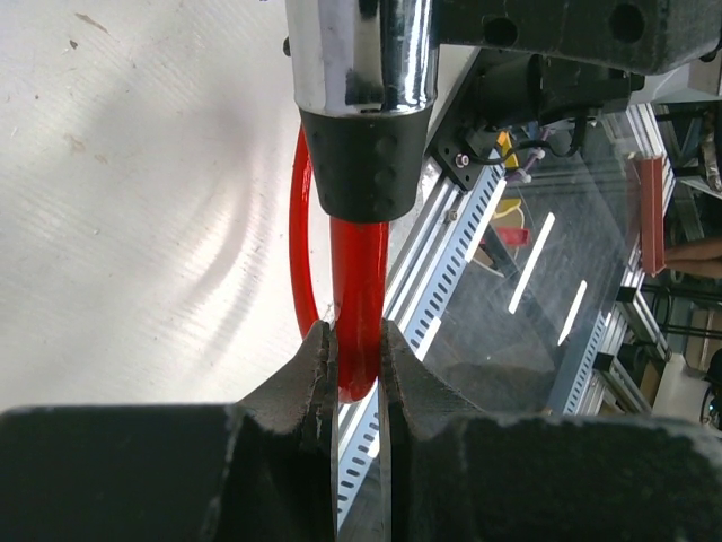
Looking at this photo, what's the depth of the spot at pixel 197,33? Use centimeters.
Approximately 27 cm.
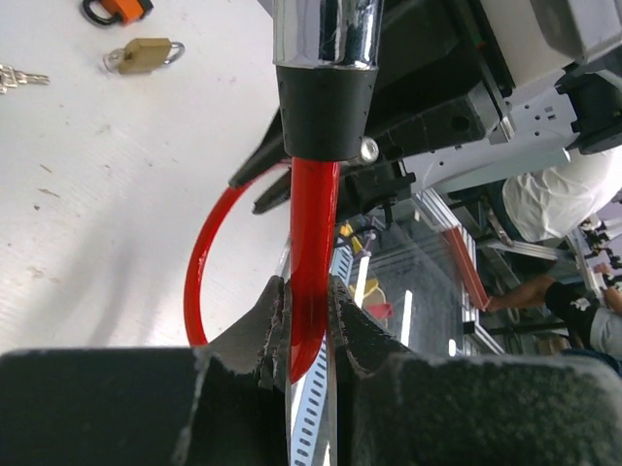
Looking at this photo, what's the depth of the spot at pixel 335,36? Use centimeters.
Approximately 8 cm.
